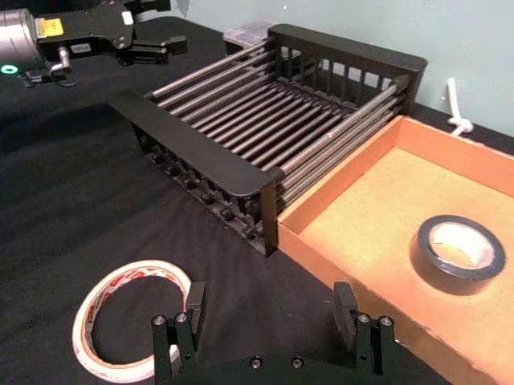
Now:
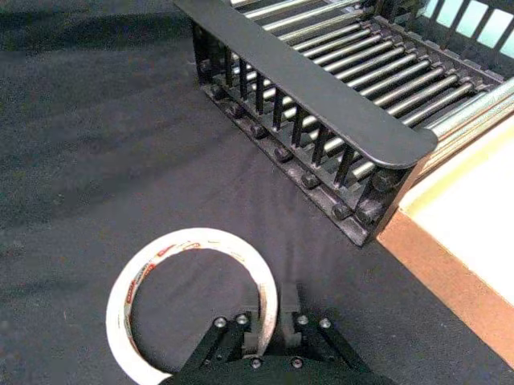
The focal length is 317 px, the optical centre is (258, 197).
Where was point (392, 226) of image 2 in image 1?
[281, 236]
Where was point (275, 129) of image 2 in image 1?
[197, 180]
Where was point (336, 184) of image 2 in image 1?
[242, 213]
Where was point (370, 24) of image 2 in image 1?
[276, 84]
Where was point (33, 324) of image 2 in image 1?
[20, 353]
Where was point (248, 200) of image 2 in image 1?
[181, 235]
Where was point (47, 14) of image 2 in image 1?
[20, 116]
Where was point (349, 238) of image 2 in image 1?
[258, 251]
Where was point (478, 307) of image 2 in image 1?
hidden
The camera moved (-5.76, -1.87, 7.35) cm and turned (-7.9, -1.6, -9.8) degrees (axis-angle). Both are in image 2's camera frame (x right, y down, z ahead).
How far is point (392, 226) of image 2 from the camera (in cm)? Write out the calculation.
Same point in image 1: (281, 236)
Lens distortion: small
Without the rotation = (281, 236) rotated by (7.9, 1.6, 9.8) degrees = (286, 196)
Shift in x = 286 − 392 = -106 px
Pixels from centre = 286 − 258 = 28 px
Depth = (focal length × move right − pixels from centre × move ahead) ÷ shift = (317 × (-5.76) − 28 × 7.35) ÷ (-106) = (-1825.92 − 205.8) ÷ (-106) = -2031.72 ÷ (-106) = 19.2 cm
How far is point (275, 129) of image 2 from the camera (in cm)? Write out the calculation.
Same point in image 1: (197, 180)
Lens distortion: small
Without the rotation = (197, 180) rotated by (7.9, 1.6, 9.8) degrees = (213, 126)
Shift in x = 213 − 275 = -62 px
Pixels from centre = 213 − 258 = -45 px
Depth = (focal length × move right − pixels from centre × move ahead) ÷ shift = (317 × (-5.76) − (-45) × 7.35) ÷ (-62) = (-1825.92 − (-330.75)) ÷ (-62) = -1495.17 ÷ (-62) = 24.1 cm
